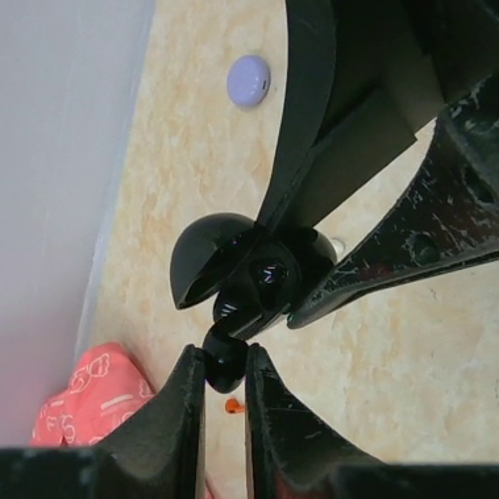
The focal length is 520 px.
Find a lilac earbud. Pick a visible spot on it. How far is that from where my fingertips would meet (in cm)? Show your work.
Where the fingertips would meet: at (229, 360), depth ≈ 14.9 cm
Lilac earbud: at (248, 83), depth ≈ 50.9 cm
Forward = object depth - fingertip depth = 50.9 - 14.9 = 36.0 cm
Right of the fingertips ≈ 2.0 cm
Down from the fingertips ≈ -22.8 cm
Total distance = sqrt(forward^2 + right^2 + down^2) = sqrt(36.0^2 + 2.0^2 + (-22.8)^2) = 42.7 cm
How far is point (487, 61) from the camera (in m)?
0.082
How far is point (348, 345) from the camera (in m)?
0.461
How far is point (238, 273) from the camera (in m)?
0.166
